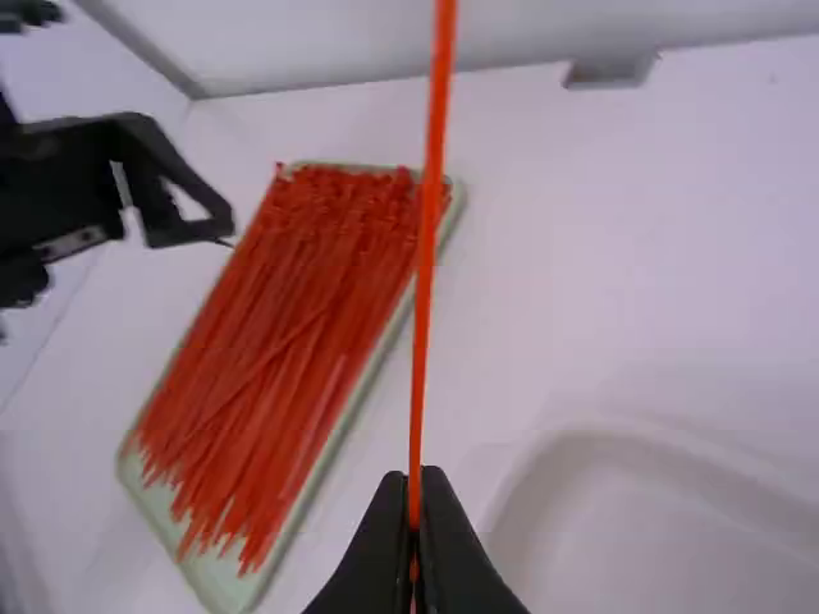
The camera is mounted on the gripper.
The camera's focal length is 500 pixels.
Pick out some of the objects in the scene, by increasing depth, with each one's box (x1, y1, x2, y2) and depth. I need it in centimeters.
- white tray: [484, 416, 819, 614], 24.9 cm
- white tray: [116, 161, 466, 614], 37.1 cm

